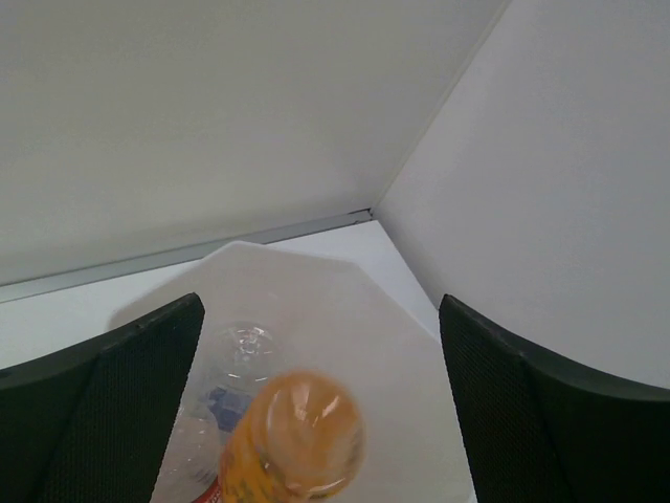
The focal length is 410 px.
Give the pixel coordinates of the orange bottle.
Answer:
(294,435)

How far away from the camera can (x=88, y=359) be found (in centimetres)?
8.5

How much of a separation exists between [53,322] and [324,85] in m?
0.406

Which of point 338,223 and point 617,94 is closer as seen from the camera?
point 617,94

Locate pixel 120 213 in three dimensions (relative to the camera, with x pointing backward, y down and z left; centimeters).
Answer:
(-46.7, -4.8, 24.5)

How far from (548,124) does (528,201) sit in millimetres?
99

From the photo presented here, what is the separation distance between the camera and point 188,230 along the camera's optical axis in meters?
0.556

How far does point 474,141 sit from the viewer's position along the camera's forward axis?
579 millimetres

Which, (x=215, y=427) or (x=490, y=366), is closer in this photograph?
(x=490, y=366)

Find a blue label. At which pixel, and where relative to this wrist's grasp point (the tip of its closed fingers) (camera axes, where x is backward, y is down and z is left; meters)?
[223, 393], offset (-0.204, 0.102, 0.090)

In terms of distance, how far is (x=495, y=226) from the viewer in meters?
0.585

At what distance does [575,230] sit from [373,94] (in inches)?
11.67

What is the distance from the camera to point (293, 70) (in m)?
0.416

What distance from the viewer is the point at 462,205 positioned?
624 mm

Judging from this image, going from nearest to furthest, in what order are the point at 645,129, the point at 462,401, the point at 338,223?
the point at 462,401
the point at 645,129
the point at 338,223

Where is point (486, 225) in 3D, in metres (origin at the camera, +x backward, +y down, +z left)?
(-0.597, -0.043, -0.220)

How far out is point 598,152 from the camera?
0.455 m

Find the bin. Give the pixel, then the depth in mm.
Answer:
[366,314], 306 mm

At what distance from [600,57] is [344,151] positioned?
0.313 m

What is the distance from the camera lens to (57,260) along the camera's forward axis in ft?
1.576
